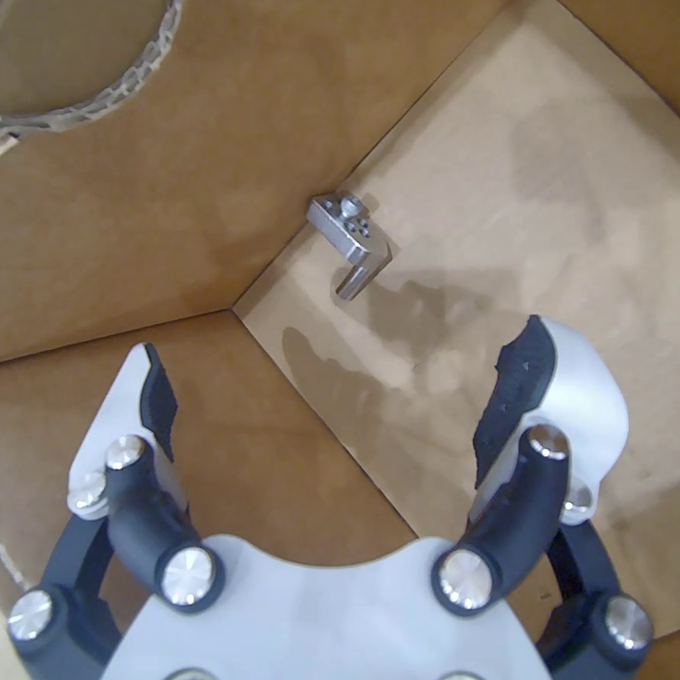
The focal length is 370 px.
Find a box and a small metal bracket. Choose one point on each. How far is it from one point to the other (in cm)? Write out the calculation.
Box: at (522, 170), depth ≈ 15.8 cm
Small metal bracket: at (339, 218), depth ≈ 17.1 cm
Difference in the image plane ≈ 8.4 cm
Depth difference = 17.1 − 15.8 = 1.3 cm
Total distance = √(difference in the image plane² + depth difference²) = √(8.4² + 1.3²) = 8.5 cm
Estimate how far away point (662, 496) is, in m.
0.161
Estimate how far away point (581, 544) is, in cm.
7.5
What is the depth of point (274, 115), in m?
0.112
